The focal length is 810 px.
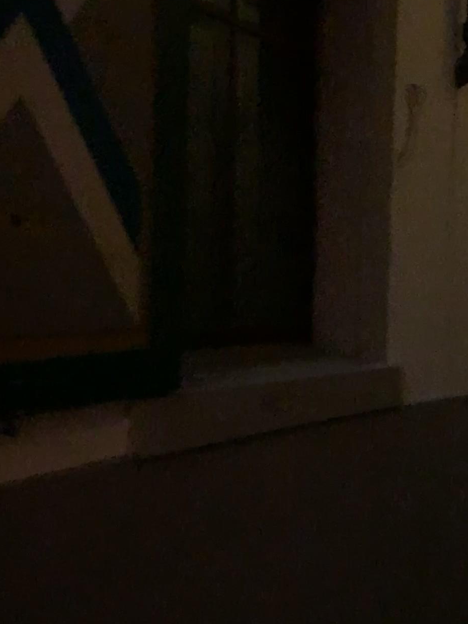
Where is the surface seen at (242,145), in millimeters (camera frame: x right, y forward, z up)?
(29, 2525, 525)

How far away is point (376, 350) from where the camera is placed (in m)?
2.73

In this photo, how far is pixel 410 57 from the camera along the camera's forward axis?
290cm

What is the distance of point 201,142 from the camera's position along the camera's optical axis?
7.59ft

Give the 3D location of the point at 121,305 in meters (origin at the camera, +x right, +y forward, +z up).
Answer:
(-0.24, 1.73, 0.01)

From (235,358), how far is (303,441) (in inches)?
12.1

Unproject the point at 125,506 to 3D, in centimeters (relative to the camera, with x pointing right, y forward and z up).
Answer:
(-23, 177, -41)

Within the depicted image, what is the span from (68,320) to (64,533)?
42 centimetres

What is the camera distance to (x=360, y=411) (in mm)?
2611

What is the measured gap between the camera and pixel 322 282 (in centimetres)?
272

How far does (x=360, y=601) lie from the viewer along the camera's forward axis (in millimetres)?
2642

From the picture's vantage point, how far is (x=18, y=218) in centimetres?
148

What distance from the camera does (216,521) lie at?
6.66 feet

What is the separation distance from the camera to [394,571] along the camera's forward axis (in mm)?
2833

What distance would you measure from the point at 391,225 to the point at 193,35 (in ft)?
3.24
